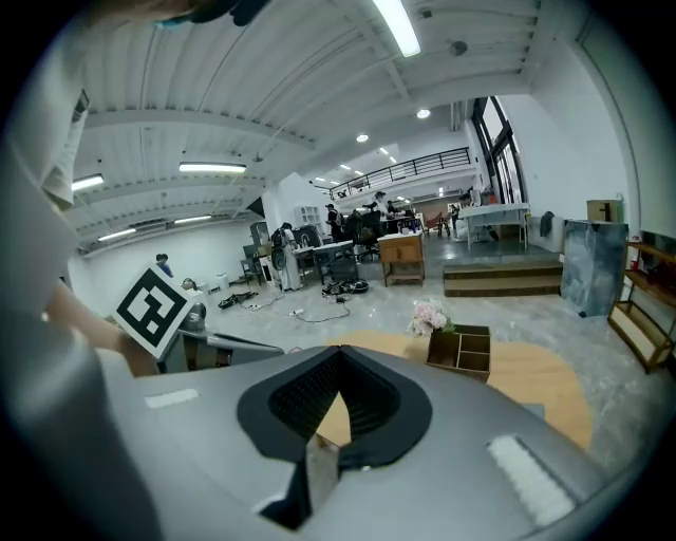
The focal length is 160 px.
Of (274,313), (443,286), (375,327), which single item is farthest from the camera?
(274,313)

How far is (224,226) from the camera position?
5075mm

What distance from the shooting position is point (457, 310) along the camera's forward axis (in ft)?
4.446

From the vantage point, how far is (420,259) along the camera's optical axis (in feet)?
6.470

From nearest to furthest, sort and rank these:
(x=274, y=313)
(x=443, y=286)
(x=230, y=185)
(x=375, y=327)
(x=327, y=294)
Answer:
(x=375, y=327) → (x=443, y=286) → (x=274, y=313) → (x=327, y=294) → (x=230, y=185)

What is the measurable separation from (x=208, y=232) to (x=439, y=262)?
6753mm

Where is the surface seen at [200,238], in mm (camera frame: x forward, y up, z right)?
(4450, 1056, -4860)

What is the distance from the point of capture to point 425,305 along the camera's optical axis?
46.9 cm

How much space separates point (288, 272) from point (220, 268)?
148.69 inches

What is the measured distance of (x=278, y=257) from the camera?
3.135 m

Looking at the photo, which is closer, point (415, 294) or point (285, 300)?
point (415, 294)

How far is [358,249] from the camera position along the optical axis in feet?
11.711

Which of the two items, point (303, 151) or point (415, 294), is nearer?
point (415, 294)

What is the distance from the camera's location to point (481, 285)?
56.89 inches

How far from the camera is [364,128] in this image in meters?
2.094

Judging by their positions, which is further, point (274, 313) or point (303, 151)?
point (303, 151)

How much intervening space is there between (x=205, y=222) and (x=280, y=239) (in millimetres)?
3922

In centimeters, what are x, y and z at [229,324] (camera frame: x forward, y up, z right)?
(208.4, -86.1, -168.8)

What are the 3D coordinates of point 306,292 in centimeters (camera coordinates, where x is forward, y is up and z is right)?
(289.7, -43.6, -61.7)

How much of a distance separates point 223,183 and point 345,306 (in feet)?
12.150

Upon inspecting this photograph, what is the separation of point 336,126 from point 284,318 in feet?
10.345

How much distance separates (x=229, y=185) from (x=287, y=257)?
220.8cm

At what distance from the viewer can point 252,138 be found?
1978 mm
